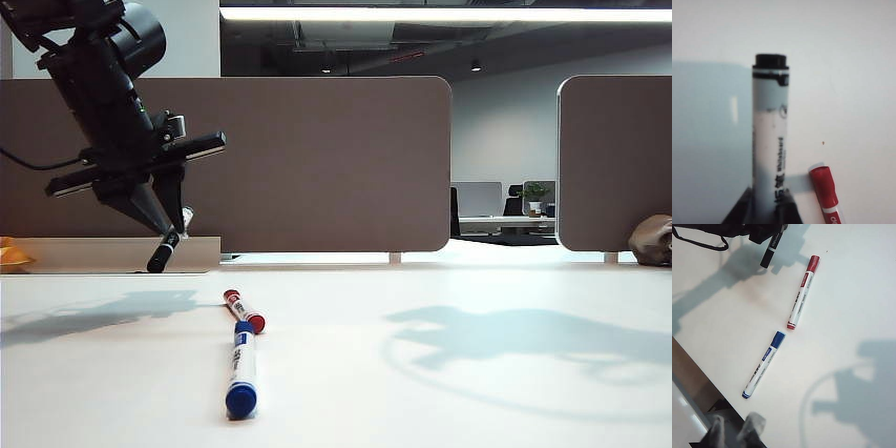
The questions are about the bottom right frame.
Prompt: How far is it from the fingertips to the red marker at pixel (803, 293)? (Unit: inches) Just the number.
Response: 13.3

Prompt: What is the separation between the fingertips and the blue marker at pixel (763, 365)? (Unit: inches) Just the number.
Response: 12.2

